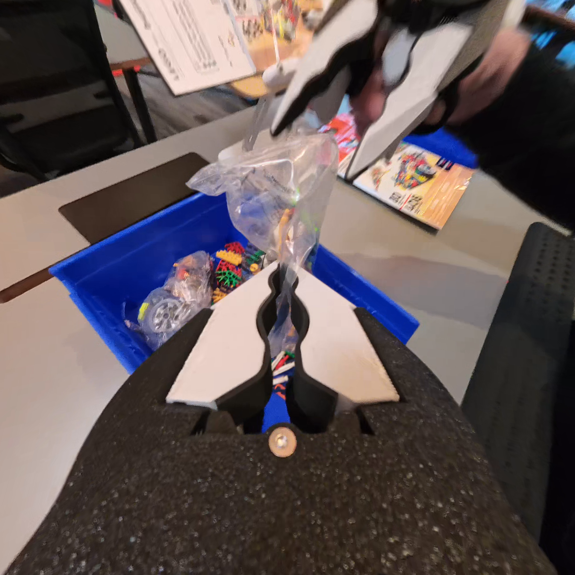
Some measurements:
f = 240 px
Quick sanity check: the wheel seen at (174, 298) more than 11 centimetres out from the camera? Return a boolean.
true
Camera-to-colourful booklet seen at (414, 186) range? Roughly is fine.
51 centimetres
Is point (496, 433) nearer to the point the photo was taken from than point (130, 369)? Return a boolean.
false
